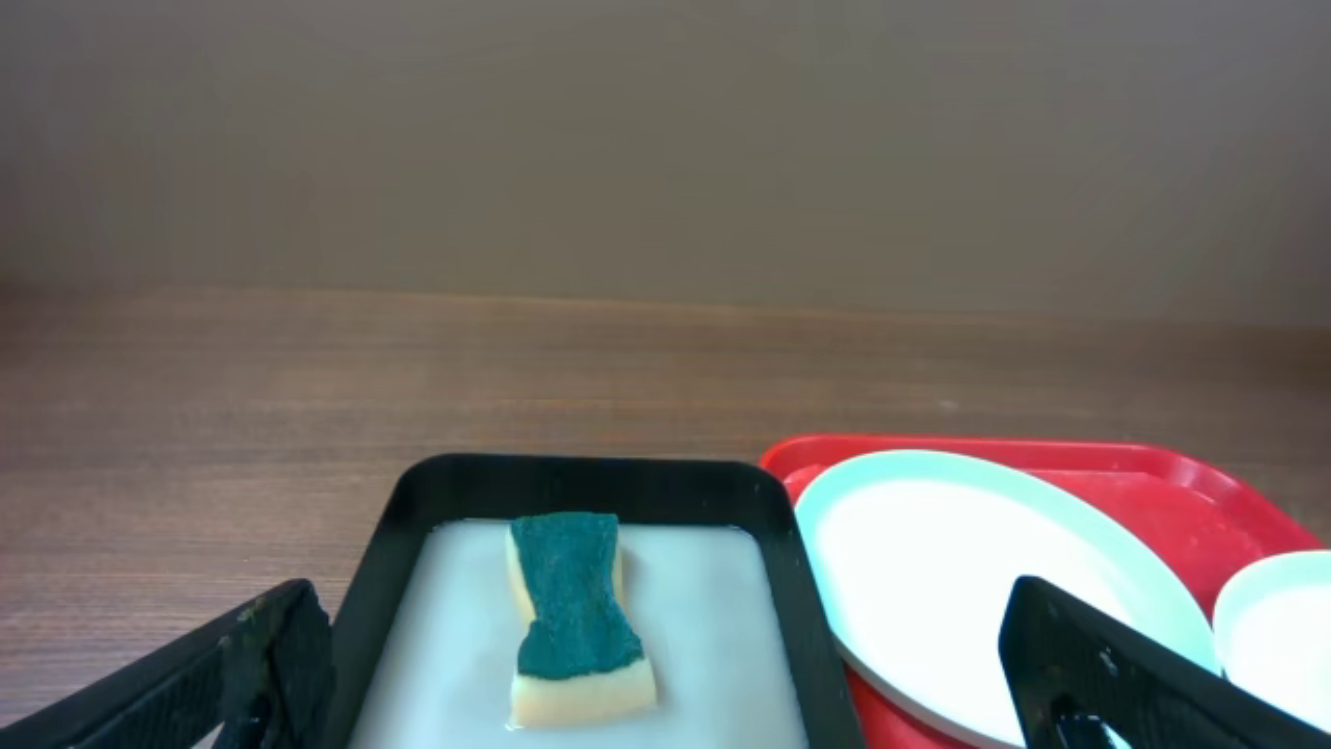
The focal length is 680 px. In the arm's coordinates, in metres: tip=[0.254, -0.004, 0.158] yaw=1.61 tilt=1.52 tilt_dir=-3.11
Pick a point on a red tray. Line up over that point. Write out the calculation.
Red tray: pixel (1209, 523)
Where the gripper would land: below the picture
Gap right in the picture ≈ 0.333 m
Gap up in the picture ≈ 0.235 m
Picture right, in the arm's axes = (cos(yaw), sin(yaw)) = (cos(1.61), sin(1.61)) = (-0.039, 0.999)
Picture up, in the arm's axes = (-sin(yaw), cos(yaw)) = (-0.999, -0.039)
Move = gap right × picture right + gap up × picture up = 0.333 × (-0.039, 0.999) + 0.235 × (-0.999, -0.039) = (-0.248, 0.324) m
Target = tip + move = (0.254, -0.004) + (-0.248, 0.324) = (0.006, 0.320) m
Length of the move = √((-0.248)² + 0.324²) = 0.408 m
Lined up before the move (within 0.02 m)? 0.408 ≥ 0.02, so no
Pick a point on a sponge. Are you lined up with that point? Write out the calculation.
Sponge: pixel (585, 679)
Where the gripper would land: below the picture
Gap right in the picture ≈ -0.018 m
Gap up in the picture ≈ 0.096 m
Picture right, in the arm's axes = (cos(yaw), sin(yaw)) = (cos(1.61), sin(1.61)) = (-0.039, 0.999)
Picture up, in the arm's axes = (-sin(yaw), cos(yaw)) = (-0.999, -0.039)
Move = gap right × picture right + gap up × picture up = -0.018 × (-0.039, 0.999) + 0.096 × (-0.999, -0.039) = (-0.095, -0.022) m
Target = tip + move = (0.254, -0.004) + (-0.095, -0.022) = (0.159, -0.026) m
Length of the move = √((-0.095)² + (-0.022)²) = 0.098 m
Lined up (within 0.02 m)? 0.098 ≥ 0.02, so no
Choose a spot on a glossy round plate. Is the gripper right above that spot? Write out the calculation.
Glossy round plate: pixel (930, 527)
Where the gripper would land: below the picture
Gap right in the picture ≈ 0.159 m
Gap up in the picture ≈ 0.217 m
Picture right, in the arm's axes = (cos(yaw), sin(yaw)) = (cos(1.61), sin(1.61)) = (-0.039, 0.999)
Picture up, in the arm's axes = (-sin(yaw), cos(yaw)) = (-0.999, -0.039)
Move = gap right × picture right + gap up × picture up = 0.159 × (-0.039, 0.999) + 0.217 × (-0.999, -0.039) = (-0.223, 0.150) m
Target = tip + move = (0.254, -0.004) + (-0.223, 0.150) = (0.031, 0.146) m
Length of the move = √((-0.223)² + 0.150²) = 0.269 m
Lined up (within 0.02 m)? 0.269 ≥ 0.02, so no
